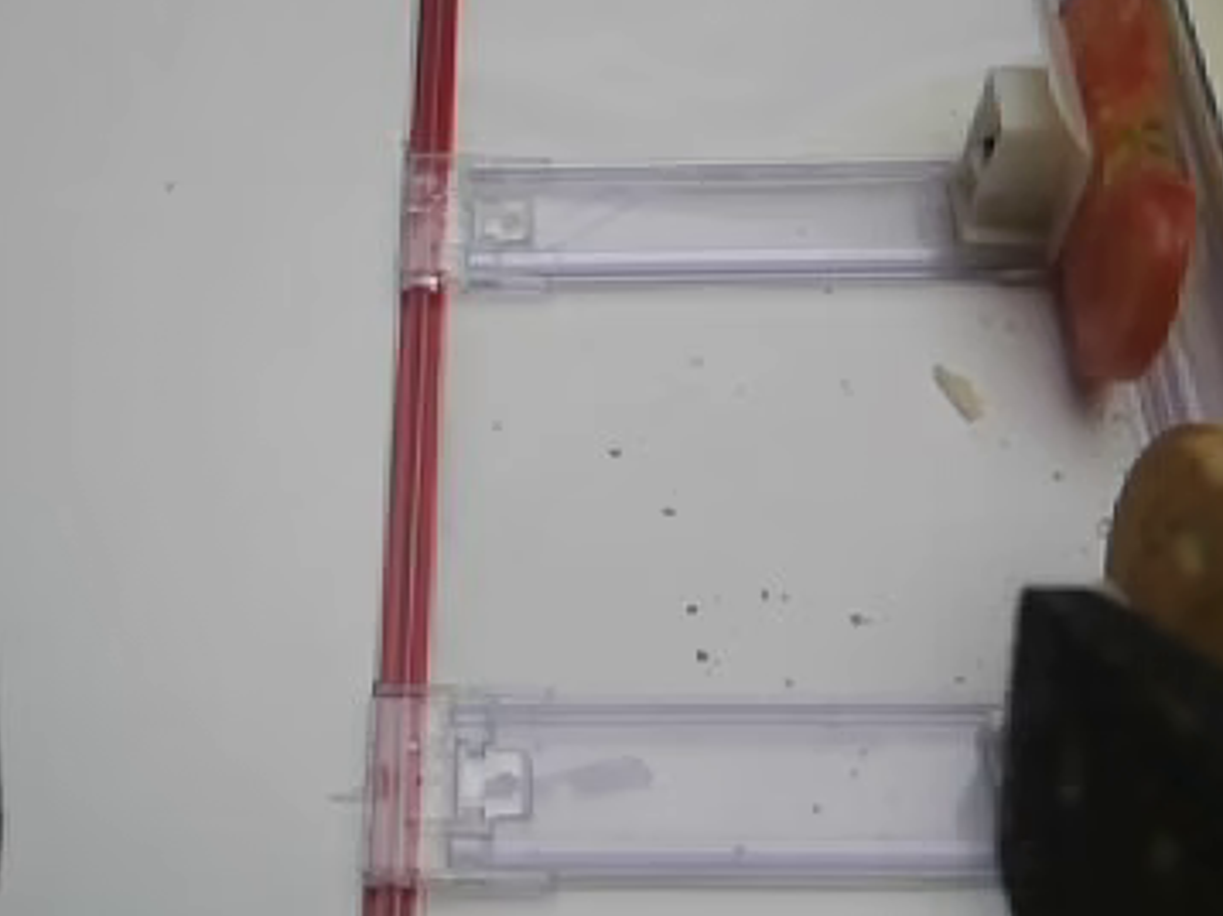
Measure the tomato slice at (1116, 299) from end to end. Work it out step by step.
Physical span ≈ 4.7 cm
Opposite edges: (1100, 384), (1143, 166)
Apparent span = √((1143 - 1100)² + (384 - 166)²) = 222 px
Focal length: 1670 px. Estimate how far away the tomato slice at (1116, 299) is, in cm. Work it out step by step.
Distance from the camera = focal length × physical span / apparent span = 1670 × 4.7 / 222 = 35.4 cm
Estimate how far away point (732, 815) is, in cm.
32.6
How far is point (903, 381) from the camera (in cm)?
37.7
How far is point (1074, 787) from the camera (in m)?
0.108
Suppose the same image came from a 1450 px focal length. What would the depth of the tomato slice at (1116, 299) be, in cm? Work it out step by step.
Distance from the camera = focal length × physical span / apparent span = 1450 × 4.7 / 222 = 30.7 cm
